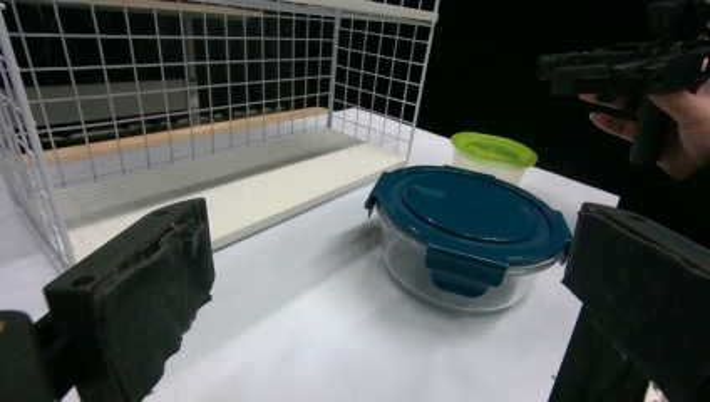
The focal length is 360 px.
Input: If the image is split into two equal columns numbered 0 and 1 from the right, which holds the dark blue clip lid at column 468, row 233, column 0 or column 1?
Output: Column 0
Input: Treating the picture as a map oriented with south at the top, which is further south: the dark blue clip lid at column 468, row 233 or the yellow-green lid at column 493, row 154?
Output: The yellow-green lid
Input: If the yellow-green lid at column 493, row 154 is ranked as less distant from the camera than the dark blue clip lid at column 468, row 233, is that ranking wrong or correct?
Output: Wrong
Input: Should the photographer's focus distance for the yellow-green lid at column 493, row 154 be set nearer or farther compared with that for the dark blue clip lid at column 468, row 233?
Output: Farther
Input: Turn the image upside down: which of the yellow-green lid at column 493, row 154 or the dark blue clip lid at column 468, row 233 would now appear higher?
Output: The dark blue clip lid
Input: Facing the lens head-on, would the yellow-green lid at column 493, row 154 be off to your left or right?
Output: Left
